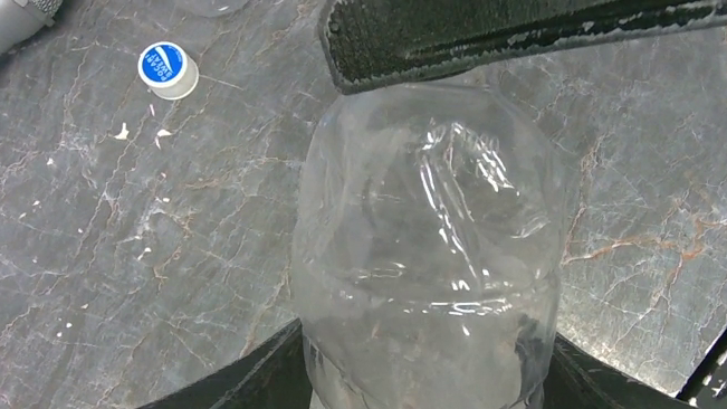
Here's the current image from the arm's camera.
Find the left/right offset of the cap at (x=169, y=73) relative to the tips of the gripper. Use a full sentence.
The left/right gap between the gripper fingers and the cap at (x=169, y=73) measures 0.147 m to the left.
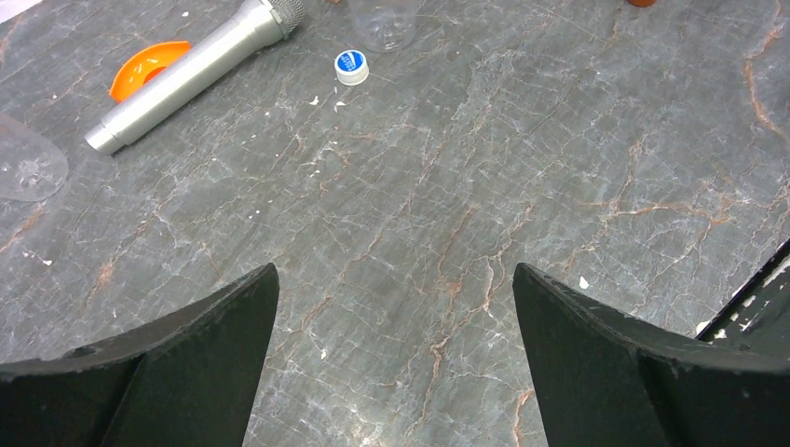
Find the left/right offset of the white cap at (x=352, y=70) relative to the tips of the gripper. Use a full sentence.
The left/right gap between the gripper fingers and the white cap at (x=352, y=70) measures 0.041 m to the left.
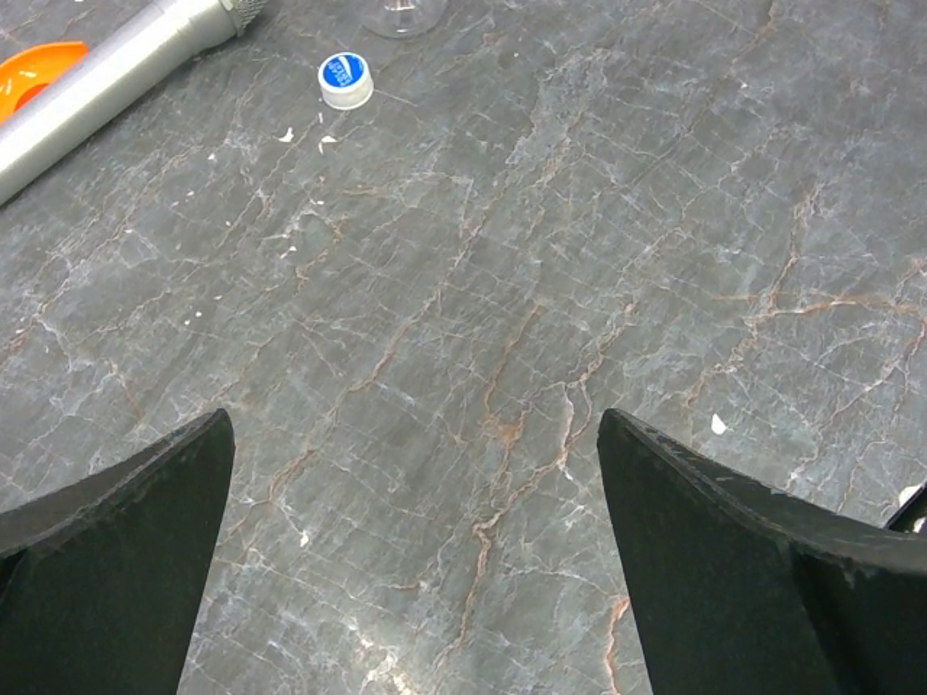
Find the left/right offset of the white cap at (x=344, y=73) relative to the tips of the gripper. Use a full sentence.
The left/right gap between the gripper fingers and the white cap at (x=344, y=73) measures 0.042 m to the left.
